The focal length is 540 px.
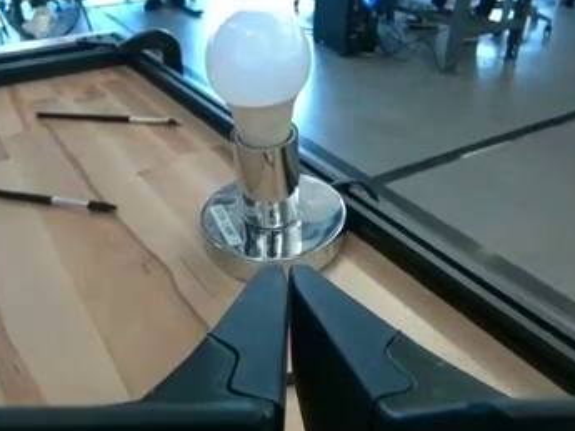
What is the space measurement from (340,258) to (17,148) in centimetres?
32.1

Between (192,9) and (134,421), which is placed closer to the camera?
(134,421)

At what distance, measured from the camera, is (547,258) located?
174.1cm

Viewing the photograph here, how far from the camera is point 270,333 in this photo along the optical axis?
7.5 cm

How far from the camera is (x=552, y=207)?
78.57 inches

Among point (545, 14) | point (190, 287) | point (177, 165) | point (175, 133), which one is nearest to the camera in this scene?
point (190, 287)

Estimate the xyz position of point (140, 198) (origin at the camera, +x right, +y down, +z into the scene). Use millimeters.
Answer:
(-114, -13, 412)

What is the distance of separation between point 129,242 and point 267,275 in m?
0.284

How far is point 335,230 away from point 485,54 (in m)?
3.548

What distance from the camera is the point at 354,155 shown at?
7.606 ft

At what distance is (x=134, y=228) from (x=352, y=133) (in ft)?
7.178

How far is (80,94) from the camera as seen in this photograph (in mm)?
595

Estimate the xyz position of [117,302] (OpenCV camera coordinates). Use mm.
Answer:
(-100, 51, 313)

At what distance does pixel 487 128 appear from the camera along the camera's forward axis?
2556mm

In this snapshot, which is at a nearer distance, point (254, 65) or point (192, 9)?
point (254, 65)

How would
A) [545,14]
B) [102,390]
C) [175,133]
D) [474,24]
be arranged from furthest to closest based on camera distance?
[545,14], [474,24], [175,133], [102,390]

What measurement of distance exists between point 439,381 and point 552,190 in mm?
2254

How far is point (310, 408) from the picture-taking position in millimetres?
89

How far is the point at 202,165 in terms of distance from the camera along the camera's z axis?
461 mm

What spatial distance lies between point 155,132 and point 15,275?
0.733ft

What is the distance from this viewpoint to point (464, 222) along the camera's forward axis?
6.262 ft

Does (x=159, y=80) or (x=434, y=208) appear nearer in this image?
(x=159, y=80)

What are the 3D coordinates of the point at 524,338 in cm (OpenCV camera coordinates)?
(11.9, 6.2, 28.6)
